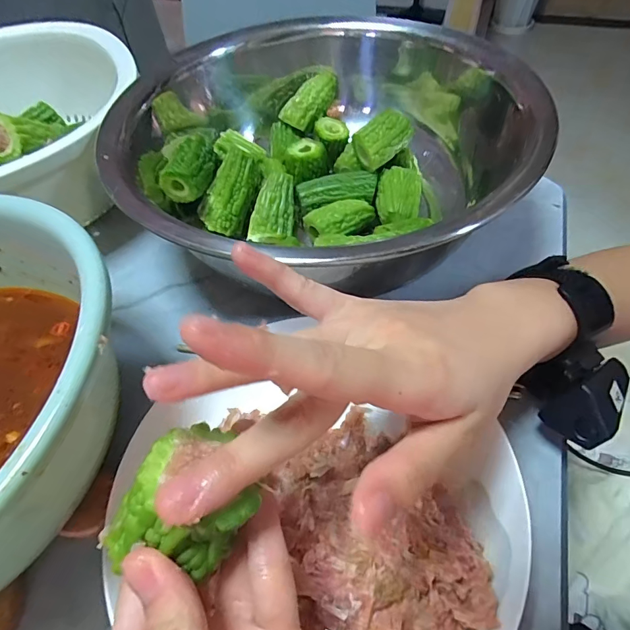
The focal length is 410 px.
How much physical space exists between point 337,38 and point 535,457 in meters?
0.411

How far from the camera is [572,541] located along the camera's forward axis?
1.219 feet

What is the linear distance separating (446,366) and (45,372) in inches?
9.28

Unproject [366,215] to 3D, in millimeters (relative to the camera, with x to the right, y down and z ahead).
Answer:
(44, -85, 350)

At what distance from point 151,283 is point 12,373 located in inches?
4.65

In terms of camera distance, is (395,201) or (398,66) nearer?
(395,201)

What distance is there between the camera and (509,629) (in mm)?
172

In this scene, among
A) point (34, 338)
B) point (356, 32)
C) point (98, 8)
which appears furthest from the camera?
point (98, 8)

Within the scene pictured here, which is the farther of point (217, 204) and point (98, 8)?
point (98, 8)

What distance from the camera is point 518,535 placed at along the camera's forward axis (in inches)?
7.73

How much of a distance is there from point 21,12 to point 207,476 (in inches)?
73.10

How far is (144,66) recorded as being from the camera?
6.024 ft

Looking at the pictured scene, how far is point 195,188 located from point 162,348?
0.130m

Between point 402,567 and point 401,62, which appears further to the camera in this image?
point 401,62

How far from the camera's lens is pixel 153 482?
13.3 centimetres

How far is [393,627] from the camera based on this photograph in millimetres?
167

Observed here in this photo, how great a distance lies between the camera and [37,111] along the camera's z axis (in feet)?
1.489

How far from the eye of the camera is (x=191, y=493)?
123mm

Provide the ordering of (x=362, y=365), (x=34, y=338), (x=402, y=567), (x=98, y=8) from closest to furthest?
(x=362, y=365)
(x=402, y=567)
(x=34, y=338)
(x=98, y=8)

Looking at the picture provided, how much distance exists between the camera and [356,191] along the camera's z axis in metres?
0.362

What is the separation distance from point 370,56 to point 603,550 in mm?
513

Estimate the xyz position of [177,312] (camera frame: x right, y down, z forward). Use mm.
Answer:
(-108, -2, 330)

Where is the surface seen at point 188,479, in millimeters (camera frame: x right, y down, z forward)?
(-38, 49, 126)
